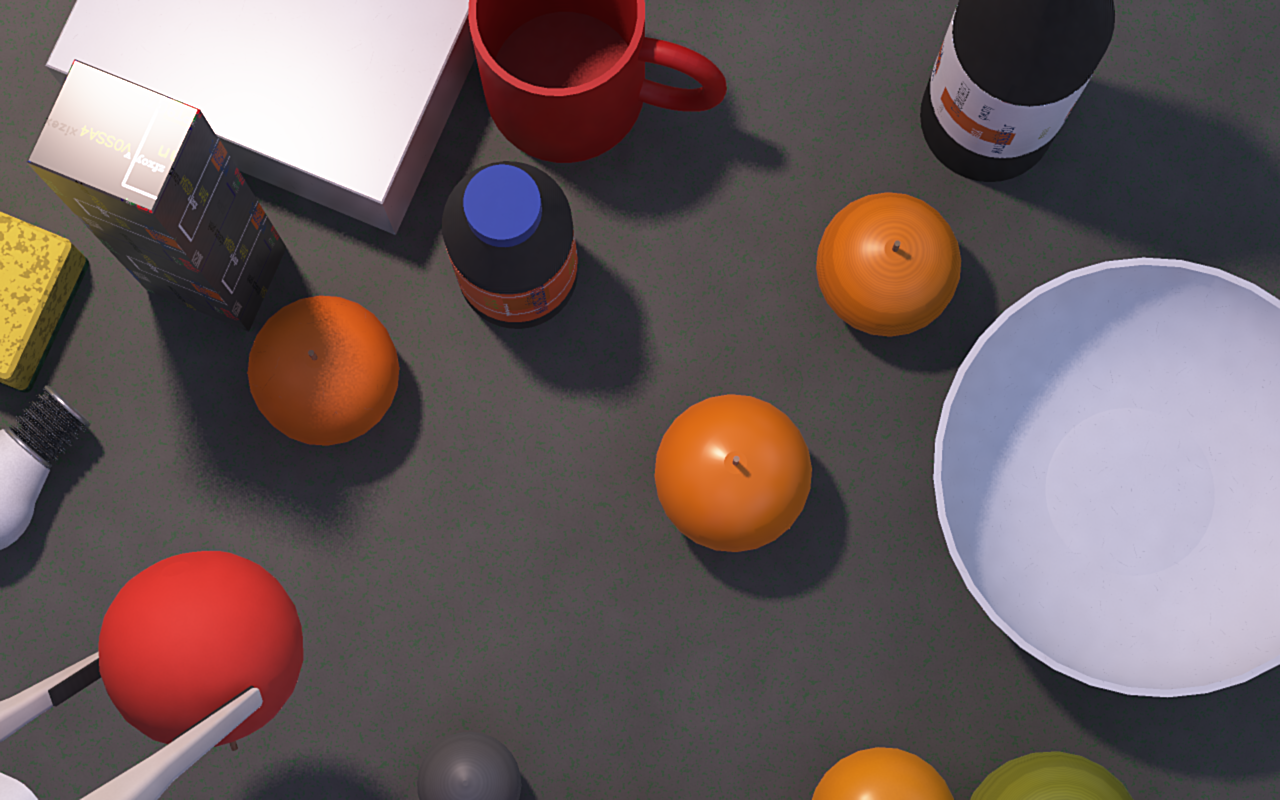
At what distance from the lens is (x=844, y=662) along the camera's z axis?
1037 mm

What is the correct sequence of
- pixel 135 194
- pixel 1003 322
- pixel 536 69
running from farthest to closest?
1. pixel 536 69
2. pixel 1003 322
3. pixel 135 194

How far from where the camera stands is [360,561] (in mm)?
1045

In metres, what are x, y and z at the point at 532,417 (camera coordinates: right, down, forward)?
(-0.046, 0.008, 1.055)

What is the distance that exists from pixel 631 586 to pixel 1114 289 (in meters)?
0.239

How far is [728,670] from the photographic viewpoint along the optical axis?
40.81 inches

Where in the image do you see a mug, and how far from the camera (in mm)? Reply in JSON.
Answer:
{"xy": [574, 59], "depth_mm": 1079}

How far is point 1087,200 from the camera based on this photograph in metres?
1.071

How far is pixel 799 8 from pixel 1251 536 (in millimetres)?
303

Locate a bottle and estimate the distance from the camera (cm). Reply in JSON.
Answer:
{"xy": [511, 244], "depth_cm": 95.7}

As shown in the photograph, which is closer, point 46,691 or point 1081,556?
point 46,691

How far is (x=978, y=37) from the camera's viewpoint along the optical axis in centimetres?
93.2

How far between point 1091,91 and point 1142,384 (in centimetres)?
13.4

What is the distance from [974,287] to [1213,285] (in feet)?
0.343

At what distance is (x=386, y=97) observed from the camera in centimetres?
102.2

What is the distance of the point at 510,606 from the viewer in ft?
3.417

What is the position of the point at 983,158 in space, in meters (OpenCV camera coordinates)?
(0.146, -0.103, 1.038)

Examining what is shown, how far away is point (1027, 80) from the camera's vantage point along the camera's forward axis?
0.933 m

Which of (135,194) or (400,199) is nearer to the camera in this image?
(135,194)
